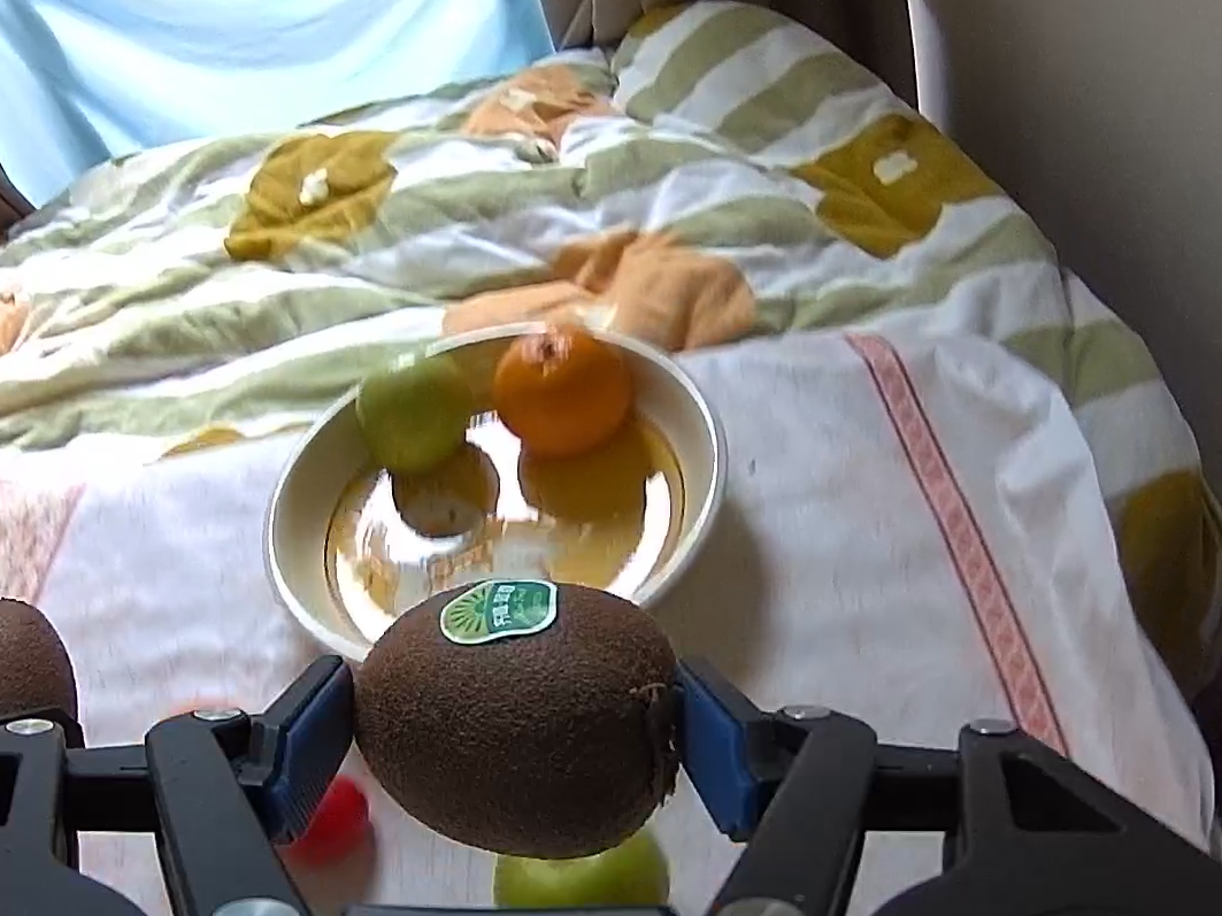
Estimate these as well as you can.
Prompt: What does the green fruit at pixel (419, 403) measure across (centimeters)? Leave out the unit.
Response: 5.3

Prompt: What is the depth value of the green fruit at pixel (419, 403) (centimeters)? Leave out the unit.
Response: 38.5

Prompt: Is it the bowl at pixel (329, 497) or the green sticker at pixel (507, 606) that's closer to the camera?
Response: green sticker

